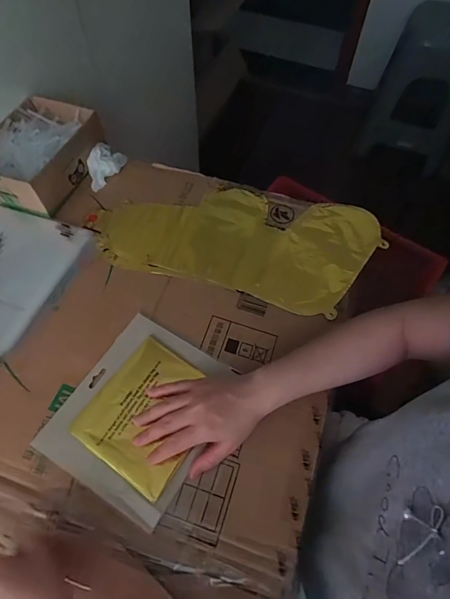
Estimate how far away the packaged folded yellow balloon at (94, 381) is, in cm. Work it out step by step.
Endpoints: (195, 348), (91, 491)
Actual span ≈ 20.7 cm
Span in pixels = √((195 - 91)² + (491 - 348)²) = 177 px
Focal length ≈ 380 px
Depth = focal length · actual span / span in pixels = 380 · 20.7 / 177 = 44.4 cm
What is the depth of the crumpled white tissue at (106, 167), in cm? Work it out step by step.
Endpoints: (124, 154), (93, 191)
Actual span ≈ 8.0 cm
Span in pixels = √((124 - 93)² + (191 - 154)²) = 48 px
Depth = focal length · actual span / span in pixels = 380 · 8.0 / 48 = 63.3 cm
